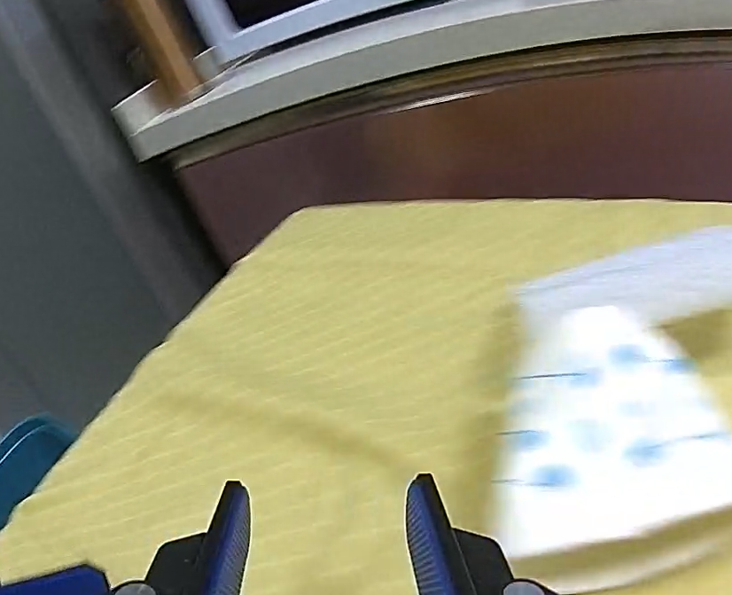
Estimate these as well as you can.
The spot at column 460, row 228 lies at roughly 0.32 m from the camera.
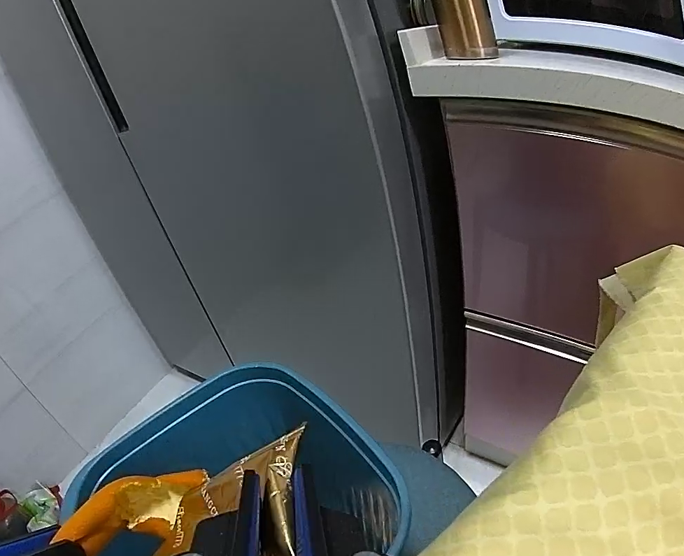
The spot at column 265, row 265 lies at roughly 0.73 m from the camera.
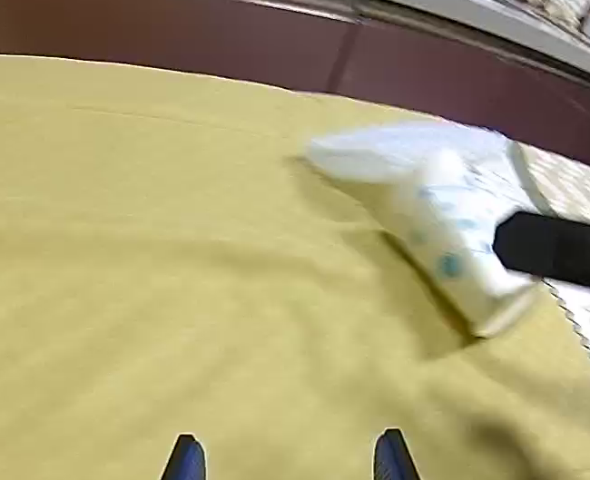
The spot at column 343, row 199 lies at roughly 0.29 m from the camera.
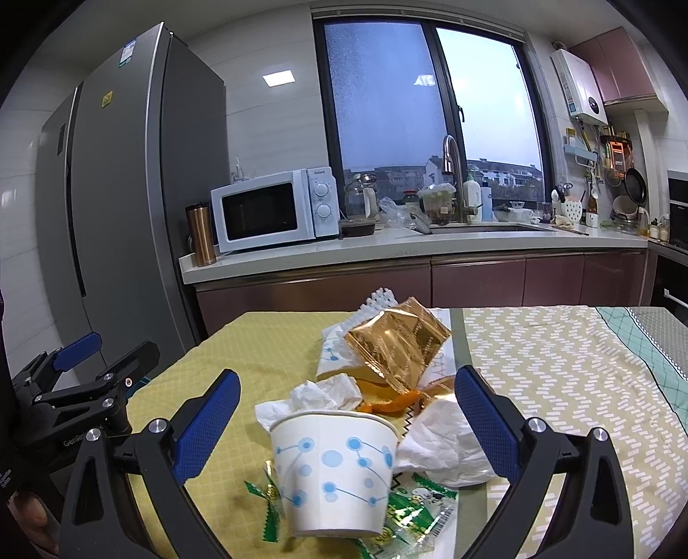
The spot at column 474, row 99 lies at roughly 1.11 m from the camera.
